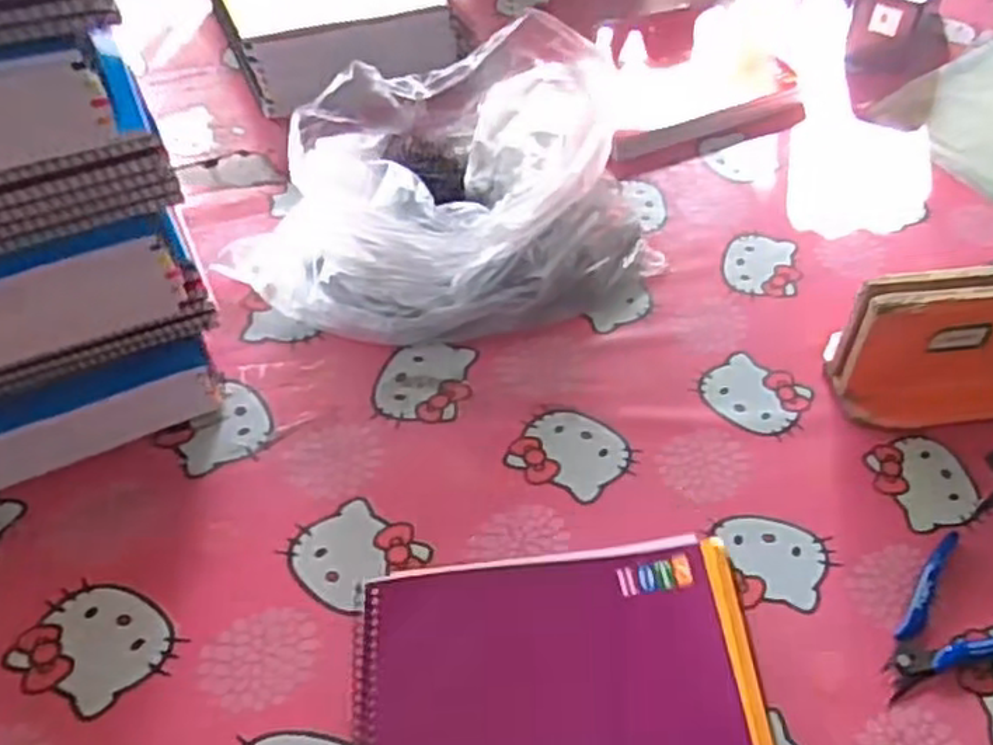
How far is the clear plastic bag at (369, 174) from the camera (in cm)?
73.7
